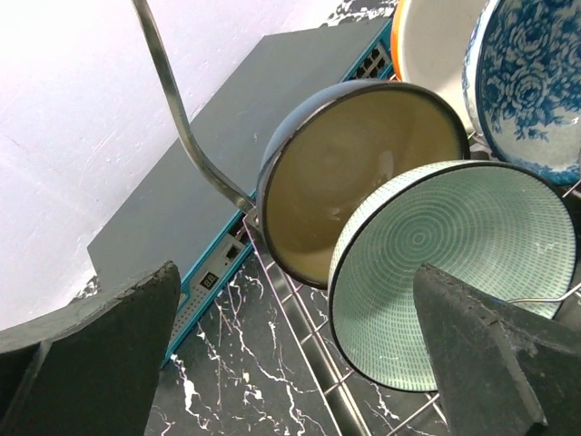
from the fingertips, is the green bowl located at x=460, y=263 under 6 cm away No.
